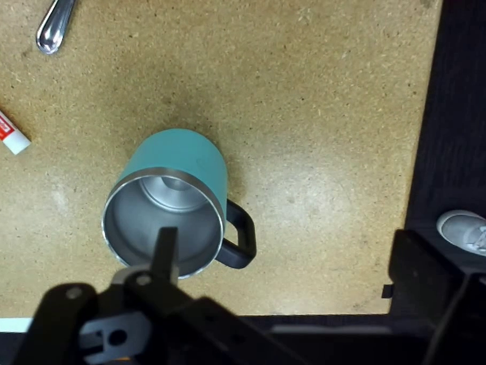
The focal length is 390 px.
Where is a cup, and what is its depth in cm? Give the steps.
Position in the image: (169, 190)
Opposite edges: (162, 132), (186, 277)
Size in the image = sqrt((186 - 162)**2 + (277 - 132)**2) = 147 px
True size ~ 12.9 cm
Depth = focal length * true size / size in the image = 390 * 12.9 / 147 = 34.2 cm
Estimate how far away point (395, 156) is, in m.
0.372
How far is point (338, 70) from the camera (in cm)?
34.1
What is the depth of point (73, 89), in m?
0.367
